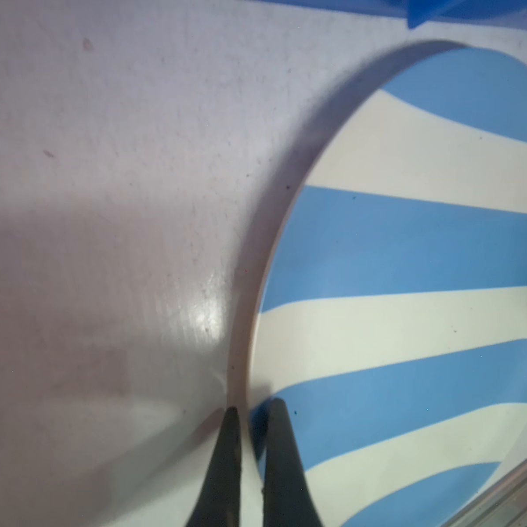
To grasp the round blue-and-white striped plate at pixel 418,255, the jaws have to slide right.
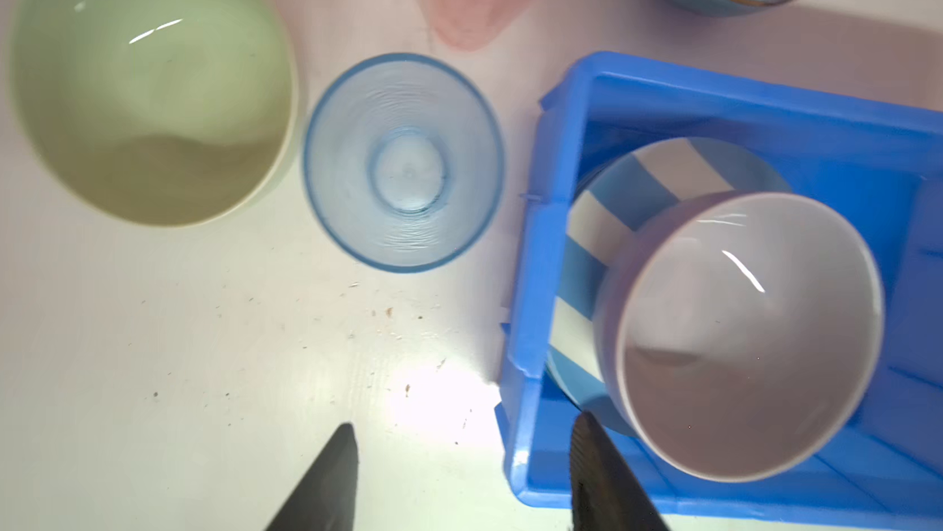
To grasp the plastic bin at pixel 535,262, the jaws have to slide right.
